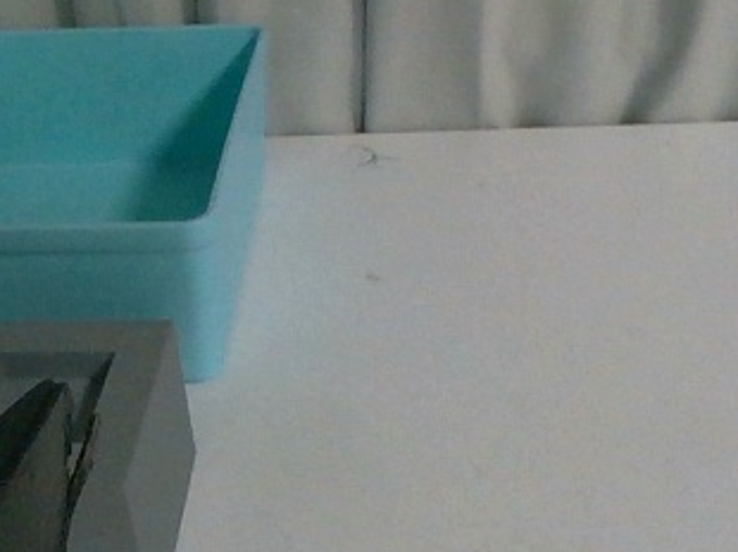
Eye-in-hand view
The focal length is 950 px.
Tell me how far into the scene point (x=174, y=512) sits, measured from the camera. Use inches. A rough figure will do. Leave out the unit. 16
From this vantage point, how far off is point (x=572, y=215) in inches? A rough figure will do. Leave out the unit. 24
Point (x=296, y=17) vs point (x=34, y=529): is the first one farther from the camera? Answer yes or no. Yes.
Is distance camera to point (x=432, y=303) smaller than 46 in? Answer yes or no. Yes.
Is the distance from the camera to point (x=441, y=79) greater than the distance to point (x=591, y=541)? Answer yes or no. Yes.
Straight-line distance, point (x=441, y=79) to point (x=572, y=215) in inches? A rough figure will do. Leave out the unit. 6
